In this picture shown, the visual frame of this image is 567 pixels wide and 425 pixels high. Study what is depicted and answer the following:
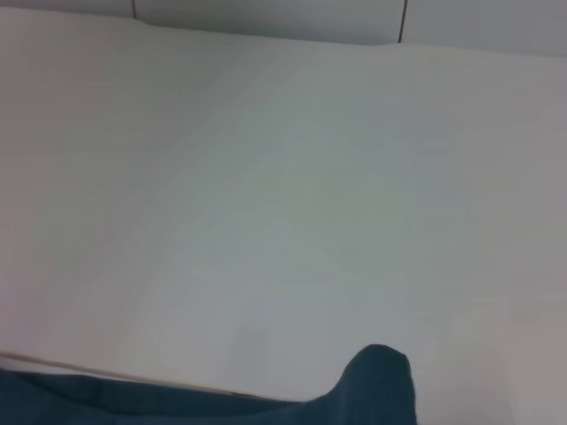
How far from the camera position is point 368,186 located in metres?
0.484

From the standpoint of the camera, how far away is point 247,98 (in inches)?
24.26

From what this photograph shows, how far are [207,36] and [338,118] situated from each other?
0.286 meters

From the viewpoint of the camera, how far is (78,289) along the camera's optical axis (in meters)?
0.376

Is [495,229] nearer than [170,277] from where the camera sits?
No

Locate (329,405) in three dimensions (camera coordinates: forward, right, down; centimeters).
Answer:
(30.1, 2.2, 10.6)

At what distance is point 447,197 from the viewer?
474 millimetres

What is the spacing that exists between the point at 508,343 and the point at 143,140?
37.7cm

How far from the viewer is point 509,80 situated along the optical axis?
671mm

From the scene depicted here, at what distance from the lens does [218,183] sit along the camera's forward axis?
18.96 inches

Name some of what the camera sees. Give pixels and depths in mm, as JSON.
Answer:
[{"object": "wall panels", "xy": [266, 16], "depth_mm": 757}]

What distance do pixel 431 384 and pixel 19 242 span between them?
31.5cm

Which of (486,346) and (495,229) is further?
(495,229)

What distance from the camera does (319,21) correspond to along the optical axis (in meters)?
0.744

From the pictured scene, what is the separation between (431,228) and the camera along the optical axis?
439 mm

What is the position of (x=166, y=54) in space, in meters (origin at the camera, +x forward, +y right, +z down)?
(0.708, -0.160, -0.210)

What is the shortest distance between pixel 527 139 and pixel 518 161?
1.90 inches

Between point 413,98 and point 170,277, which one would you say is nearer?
point 170,277
